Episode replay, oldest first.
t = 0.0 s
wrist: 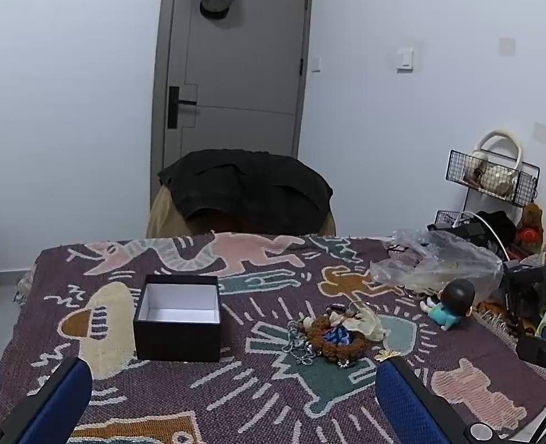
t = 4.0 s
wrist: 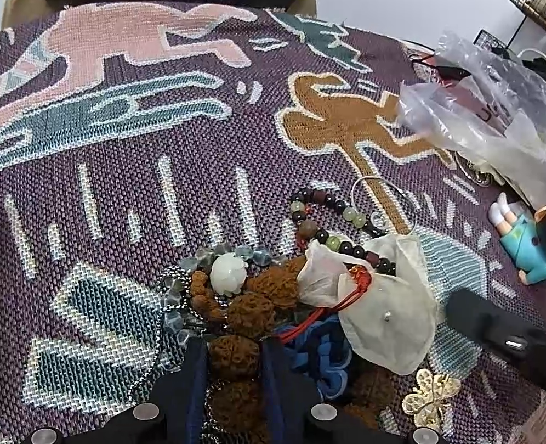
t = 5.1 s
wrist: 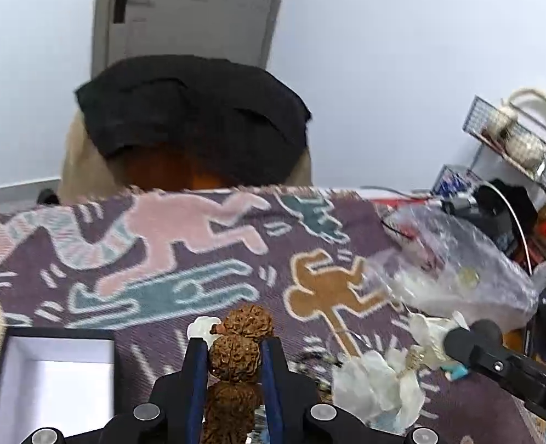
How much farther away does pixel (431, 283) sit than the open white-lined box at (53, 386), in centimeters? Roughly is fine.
About 20 cm
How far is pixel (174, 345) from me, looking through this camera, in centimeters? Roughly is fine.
About 31 cm
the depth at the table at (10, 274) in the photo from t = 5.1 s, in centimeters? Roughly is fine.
About 31 cm
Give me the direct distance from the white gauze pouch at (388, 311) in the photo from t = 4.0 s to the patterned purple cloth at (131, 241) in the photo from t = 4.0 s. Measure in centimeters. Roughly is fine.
About 12 cm
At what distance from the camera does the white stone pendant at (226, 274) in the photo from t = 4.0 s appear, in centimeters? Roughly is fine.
About 15 cm
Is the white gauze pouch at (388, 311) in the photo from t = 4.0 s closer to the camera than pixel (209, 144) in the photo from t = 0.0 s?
Yes
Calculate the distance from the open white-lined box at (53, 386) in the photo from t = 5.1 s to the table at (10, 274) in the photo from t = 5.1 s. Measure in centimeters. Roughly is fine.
About 17 cm
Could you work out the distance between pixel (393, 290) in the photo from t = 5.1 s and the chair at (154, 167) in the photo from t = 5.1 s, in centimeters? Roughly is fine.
About 50 cm
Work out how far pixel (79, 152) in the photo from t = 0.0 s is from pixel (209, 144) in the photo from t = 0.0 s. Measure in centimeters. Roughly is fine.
About 72 cm
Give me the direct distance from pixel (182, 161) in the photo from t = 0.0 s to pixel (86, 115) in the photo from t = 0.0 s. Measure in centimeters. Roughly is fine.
About 101 cm
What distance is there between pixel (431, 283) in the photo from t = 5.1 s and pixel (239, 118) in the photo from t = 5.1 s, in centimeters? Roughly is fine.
About 46 cm
